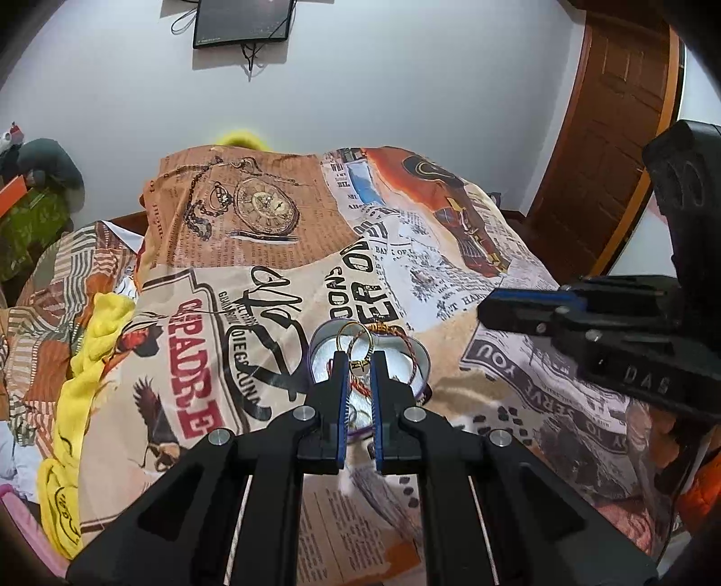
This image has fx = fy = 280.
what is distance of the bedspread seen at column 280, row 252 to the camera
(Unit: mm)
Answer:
Around 434mm.
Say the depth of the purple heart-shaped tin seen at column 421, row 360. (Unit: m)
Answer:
Around 0.223m.
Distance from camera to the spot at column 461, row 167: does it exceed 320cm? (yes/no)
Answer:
No.
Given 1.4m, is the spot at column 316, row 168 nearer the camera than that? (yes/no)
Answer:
Yes.
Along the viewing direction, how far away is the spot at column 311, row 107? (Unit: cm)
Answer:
Around 104.8cm.
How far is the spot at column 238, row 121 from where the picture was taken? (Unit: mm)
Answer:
Around 975mm.
